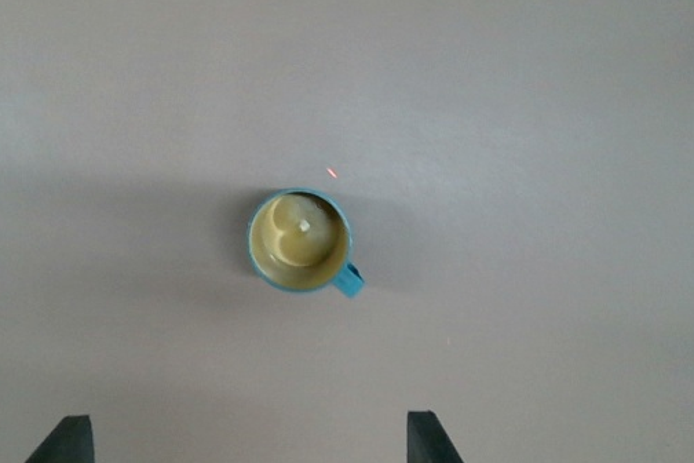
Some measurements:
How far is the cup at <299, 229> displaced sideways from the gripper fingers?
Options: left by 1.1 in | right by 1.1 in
right by 1.1 in
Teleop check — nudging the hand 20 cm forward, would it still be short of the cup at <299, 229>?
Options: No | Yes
Yes
